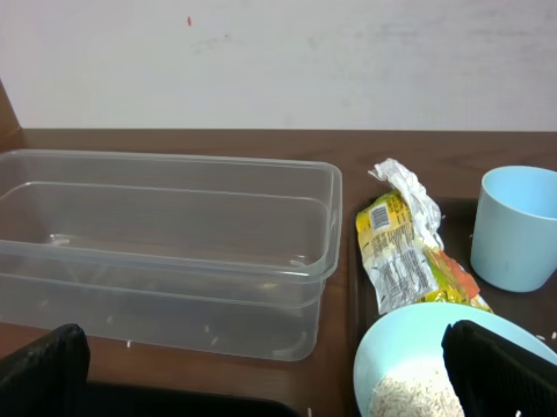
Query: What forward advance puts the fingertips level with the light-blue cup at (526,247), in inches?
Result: 6.4
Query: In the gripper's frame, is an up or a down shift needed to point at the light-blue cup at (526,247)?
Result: down
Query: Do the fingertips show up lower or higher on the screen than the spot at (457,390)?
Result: higher
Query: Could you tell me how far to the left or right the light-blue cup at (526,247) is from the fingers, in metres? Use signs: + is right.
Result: 0.189
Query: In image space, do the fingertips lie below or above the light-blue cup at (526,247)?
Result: below
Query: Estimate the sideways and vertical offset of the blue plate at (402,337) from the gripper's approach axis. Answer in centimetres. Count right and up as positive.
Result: (8.8, -11.0)
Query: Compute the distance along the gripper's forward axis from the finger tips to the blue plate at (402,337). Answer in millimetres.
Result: 111
